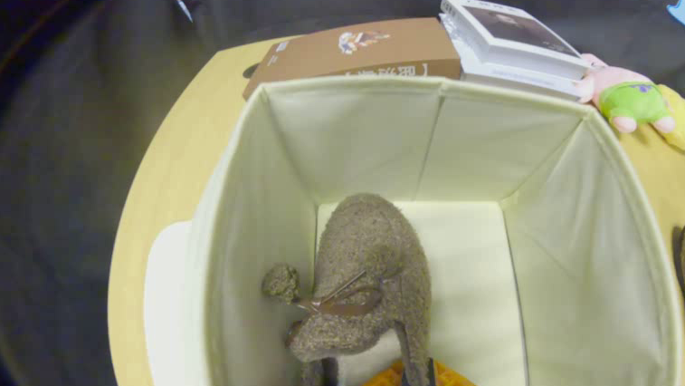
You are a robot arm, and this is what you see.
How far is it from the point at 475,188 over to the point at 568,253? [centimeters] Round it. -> The actual distance between the point at 475,188 and the point at 568,253 is close to 11 centimeters.
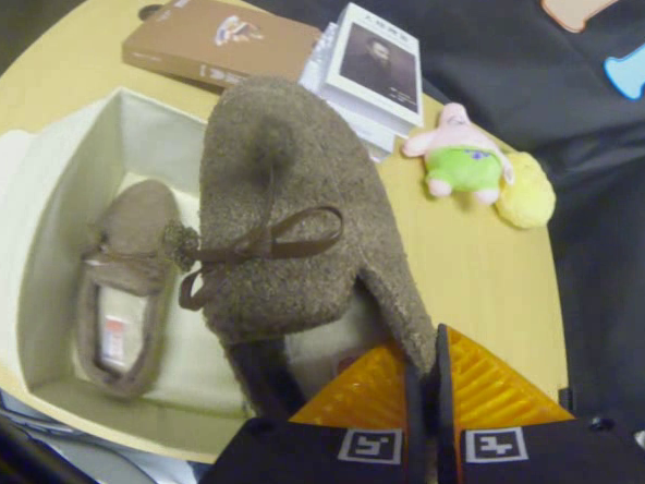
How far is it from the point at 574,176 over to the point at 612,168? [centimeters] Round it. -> The actual distance between the point at 574,176 and the point at 612,168 is close to 15 centimeters.
